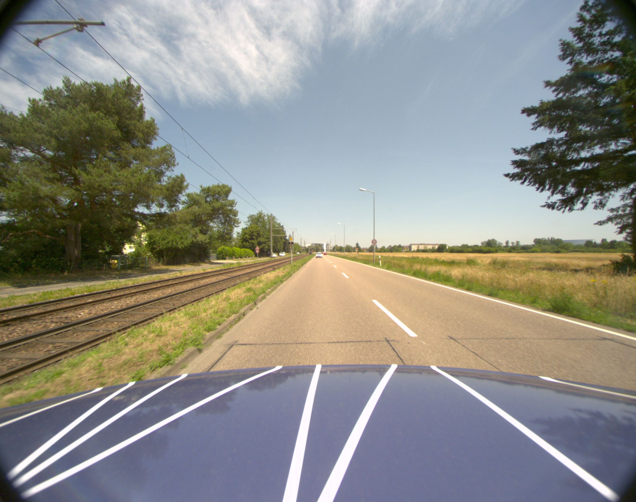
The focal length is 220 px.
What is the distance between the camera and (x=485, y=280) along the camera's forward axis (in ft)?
32.1

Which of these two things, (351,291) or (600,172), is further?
(600,172)

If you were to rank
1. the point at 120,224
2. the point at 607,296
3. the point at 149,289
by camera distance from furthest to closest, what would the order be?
the point at 120,224, the point at 149,289, the point at 607,296

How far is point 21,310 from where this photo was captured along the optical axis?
7217 mm

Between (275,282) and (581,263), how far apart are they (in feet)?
89.8

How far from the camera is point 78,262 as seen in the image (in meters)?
17.4

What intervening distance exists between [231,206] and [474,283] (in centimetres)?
3212

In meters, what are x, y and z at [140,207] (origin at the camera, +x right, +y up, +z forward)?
(-12.77, 3.25, 15.93)

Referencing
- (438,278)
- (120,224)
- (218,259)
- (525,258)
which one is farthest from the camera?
(218,259)

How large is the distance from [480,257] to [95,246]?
42.9 m

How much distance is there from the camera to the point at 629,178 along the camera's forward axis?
38.2 ft

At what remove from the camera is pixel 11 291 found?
1227cm

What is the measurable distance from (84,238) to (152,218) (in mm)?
5036

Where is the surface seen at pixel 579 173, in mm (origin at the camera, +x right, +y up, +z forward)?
(15910, 4871, 13625)

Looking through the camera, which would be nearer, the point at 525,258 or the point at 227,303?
the point at 227,303

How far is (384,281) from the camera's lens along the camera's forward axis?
39.0 ft

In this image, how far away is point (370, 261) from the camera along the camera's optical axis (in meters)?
31.1

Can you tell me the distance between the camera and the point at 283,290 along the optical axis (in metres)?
9.67

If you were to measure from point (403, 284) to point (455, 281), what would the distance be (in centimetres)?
249

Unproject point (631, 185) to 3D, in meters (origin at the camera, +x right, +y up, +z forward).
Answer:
(20.11, 4.35, 14.36)

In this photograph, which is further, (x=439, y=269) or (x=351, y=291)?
(x=439, y=269)

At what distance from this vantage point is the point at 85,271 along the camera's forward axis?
18.0m

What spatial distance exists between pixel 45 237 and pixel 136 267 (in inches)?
403
